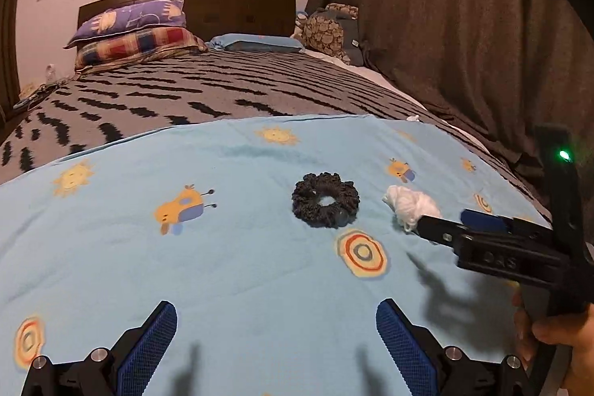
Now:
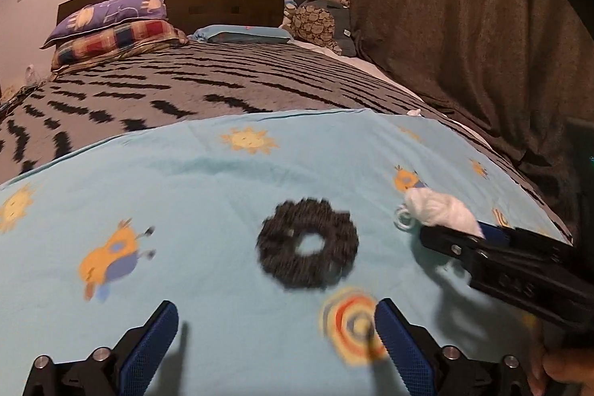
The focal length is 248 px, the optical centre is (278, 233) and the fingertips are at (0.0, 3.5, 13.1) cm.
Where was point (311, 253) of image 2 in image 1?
[328, 204]
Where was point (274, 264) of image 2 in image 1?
[304, 209]
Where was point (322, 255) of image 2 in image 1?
[335, 205]
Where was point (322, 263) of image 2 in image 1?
[335, 210]
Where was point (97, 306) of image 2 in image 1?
[173, 237]
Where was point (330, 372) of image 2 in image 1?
[343, 278]
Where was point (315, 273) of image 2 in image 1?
[331, 215]
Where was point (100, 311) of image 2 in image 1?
[176, 240]
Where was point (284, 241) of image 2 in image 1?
[310, 197]
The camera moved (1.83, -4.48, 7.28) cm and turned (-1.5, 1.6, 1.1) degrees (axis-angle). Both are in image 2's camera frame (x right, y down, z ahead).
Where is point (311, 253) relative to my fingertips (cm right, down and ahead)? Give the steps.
In image 1: (328, 204)
Lens distortion: small
With the camera's turn undone = (328, 204) rotated by (1.5, -1.6, -1.1) degrees = (320, 197)
Disparity in y = 197 - 253 = -56 px
Pixels from centre = 197 - 233 = -36 px
Depth = (focal length × move down - pixels from centre × move ahead) / disparity = (248 × (-4.48) - (-36) × 7.28) / (-56) = (-1111.04 - (-262.08)) / (-56) = -848.96 / (-56) = 15.2 cm
Right of the camera = (x - centre x) × depth / focal length = (311 - 278) × 15.2 / 248 = 2.0 cm
Down from the camera = (y - centre y) × depth / focal length = (253 - 233) × 15.2 / 248 = 1.2 cm
From the fingertips = (right, down, depth) - fingertips = (2.0, 1.2, 15.2) - (0.0, 3.5, 13.1) = (2.0, -2.3, 2.1) cm
Between the fingers? no
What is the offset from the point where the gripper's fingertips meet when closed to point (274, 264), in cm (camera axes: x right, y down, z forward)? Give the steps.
In image 1: (304, 209)
Lens distortion: small
With the camera's turn undone = (304, 209) rotated by (1.5, -1.6, -1.1) degrees = (297, 202)
Disparity in y = 202 - 264 = -62 px
Pixels from centre = 202 - 233 = -31 px
Depth = (focal length × move down - pixels from centre × move ahead) / disparity = (248 × (-4.48) - (-31) × 7.28) / (-62) = (-1111.04 - (-225.68)) / (-62) = -885.36 / (-62) = 14.3 cm
Right of the camera = (x - centre x) × depth / focal length = (274 - 278) × 14.3 / 248 = -0.2 cm
Down from the camera = (y - centre y) × depth / focal length = (264 - 233) × 14.3 / 248 = 1.8 cm
From the fingertips = (right, down, depth) - fingertips = (-0.2, 1.8, 14.3) - (0.0, 3.5, 13.1) = (-0.2, -1.7, 1.2) cm
Between the fingers? no
